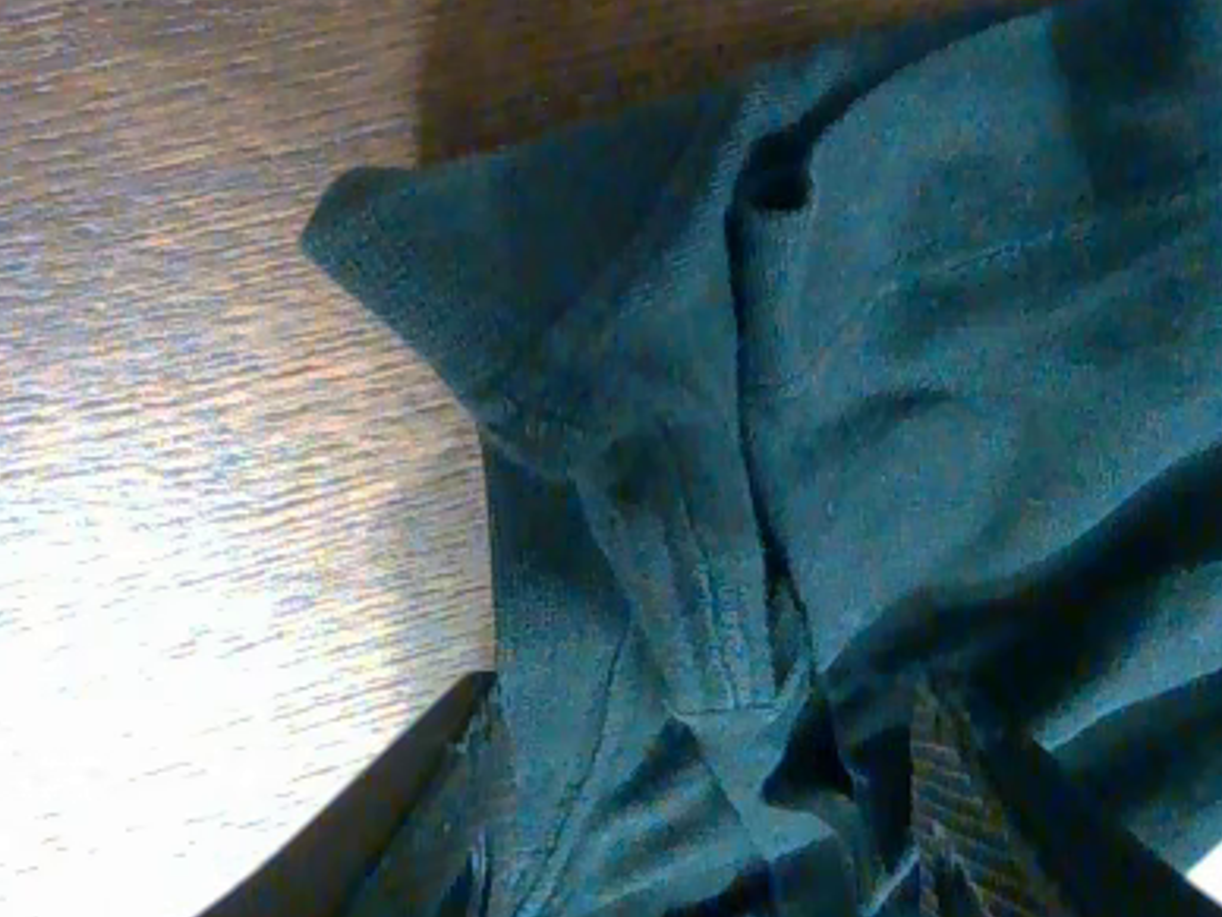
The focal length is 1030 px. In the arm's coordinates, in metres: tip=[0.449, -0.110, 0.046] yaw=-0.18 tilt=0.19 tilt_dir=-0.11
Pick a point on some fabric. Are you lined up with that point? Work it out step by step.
Fabric: at (1091, 354)
Where the gripper would land: (655, 493)
Error right in the picture ≈ 0.062 m
Error up in the picture ≈ 0.012 m
Picture right, in the arm's axes = (cos(yaw), sin(yaw)) = (cos(-0.18), sin(-0.18)) = (0.984, -0.179)
Picture up, in the arm's axes = (-sin(yaw), cos(yaw)) = (0.179, 0.984)
Move = error right × picture right + error up × picture up = 0.062 × (0.984, -0.179) + 0.012 × (0.179, 0.984) = (0.063, 0.001) m
New position = tip + move = (0.449, -0.110) + (0.063, 0.001) = (0.512, -0.109) m
Distance to move = √(0.063² + 0.001²) = 0.063 m
Lined up (within 0.02 m)? 0.063 ≥ 0.02, so no
